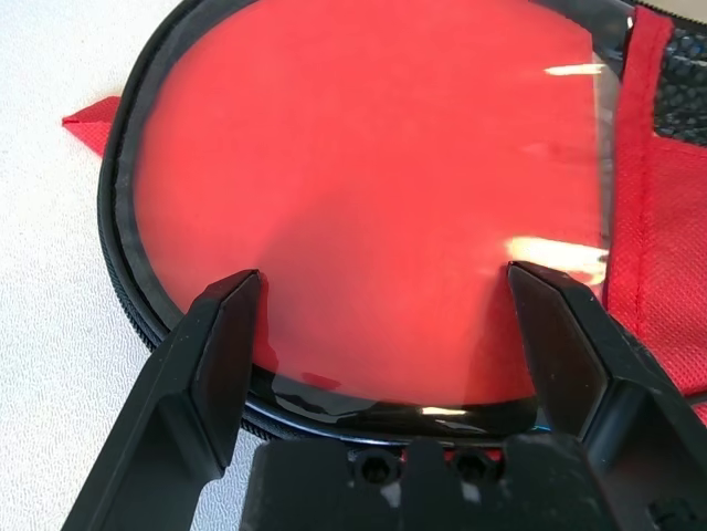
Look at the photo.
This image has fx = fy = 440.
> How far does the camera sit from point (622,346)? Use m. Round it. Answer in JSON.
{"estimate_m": 0.08}
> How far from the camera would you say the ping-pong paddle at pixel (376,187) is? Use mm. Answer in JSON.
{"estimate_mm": 138}
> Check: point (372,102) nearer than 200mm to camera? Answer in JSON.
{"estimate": true}
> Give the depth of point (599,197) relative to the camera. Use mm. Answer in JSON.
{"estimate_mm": 136}
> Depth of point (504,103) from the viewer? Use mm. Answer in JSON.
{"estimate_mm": 150}
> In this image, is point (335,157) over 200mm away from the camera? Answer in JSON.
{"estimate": false}
